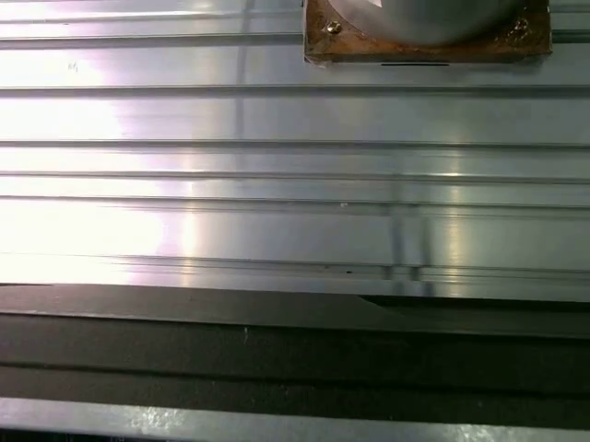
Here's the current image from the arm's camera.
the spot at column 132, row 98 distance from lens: 25.3 centimeters
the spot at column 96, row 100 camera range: 25.4 centimeters
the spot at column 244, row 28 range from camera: 24.7 centimeters
